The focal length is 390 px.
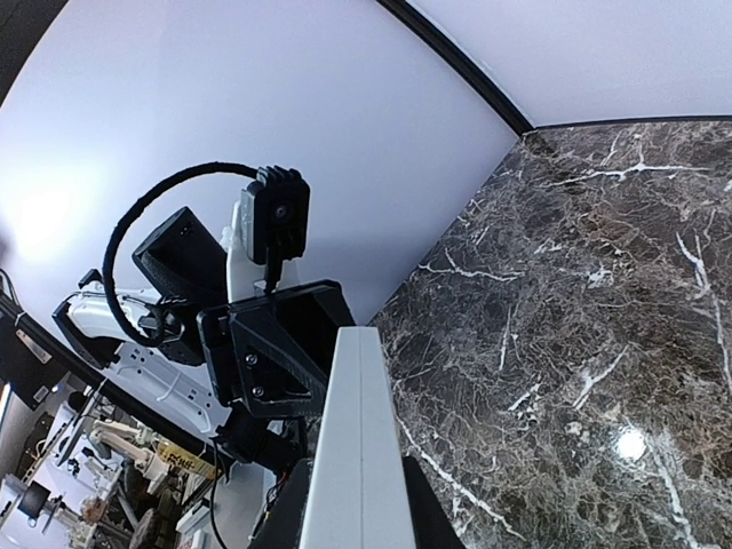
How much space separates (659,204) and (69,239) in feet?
3.156

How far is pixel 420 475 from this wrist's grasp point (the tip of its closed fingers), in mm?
20

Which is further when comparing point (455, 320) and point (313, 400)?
point (455, 320)

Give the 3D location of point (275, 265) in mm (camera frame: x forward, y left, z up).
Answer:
(233, 48, 6)

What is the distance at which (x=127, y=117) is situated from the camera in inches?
24.33

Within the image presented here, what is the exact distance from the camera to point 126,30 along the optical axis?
57.0 cm

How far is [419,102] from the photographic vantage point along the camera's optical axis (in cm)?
70.1

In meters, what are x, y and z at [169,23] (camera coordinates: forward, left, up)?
(0.584, 0.354, 0.481)

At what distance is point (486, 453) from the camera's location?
0.330 metres

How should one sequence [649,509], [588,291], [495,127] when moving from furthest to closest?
[495,127], [588,291], [649,509]

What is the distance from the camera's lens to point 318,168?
70.1 cm

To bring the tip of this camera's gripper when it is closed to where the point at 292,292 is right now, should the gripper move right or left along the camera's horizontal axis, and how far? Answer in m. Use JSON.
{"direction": "left", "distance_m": 0.039}

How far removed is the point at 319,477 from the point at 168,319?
0.297 meters

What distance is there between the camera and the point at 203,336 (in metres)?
0.225

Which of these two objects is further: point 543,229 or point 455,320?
point 455,320

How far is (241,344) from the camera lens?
0.693ft

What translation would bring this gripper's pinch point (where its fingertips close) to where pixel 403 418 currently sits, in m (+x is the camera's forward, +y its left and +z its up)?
(0.378, -0.060, -0.128)

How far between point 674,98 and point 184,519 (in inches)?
48.95

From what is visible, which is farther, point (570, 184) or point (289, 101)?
point (289, 101)

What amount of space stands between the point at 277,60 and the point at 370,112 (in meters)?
0.202

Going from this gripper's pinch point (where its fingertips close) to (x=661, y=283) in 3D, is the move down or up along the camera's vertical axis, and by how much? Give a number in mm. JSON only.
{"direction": "up", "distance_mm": 45}

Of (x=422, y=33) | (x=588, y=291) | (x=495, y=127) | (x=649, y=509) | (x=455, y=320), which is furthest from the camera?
(x=495, y=127)

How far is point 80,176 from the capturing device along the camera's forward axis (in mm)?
628

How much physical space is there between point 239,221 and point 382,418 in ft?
0.540

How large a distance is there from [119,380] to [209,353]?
70.2 centimetres

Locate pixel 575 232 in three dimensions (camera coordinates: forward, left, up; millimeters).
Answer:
(415, -263, 51)

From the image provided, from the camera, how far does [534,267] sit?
446 mm
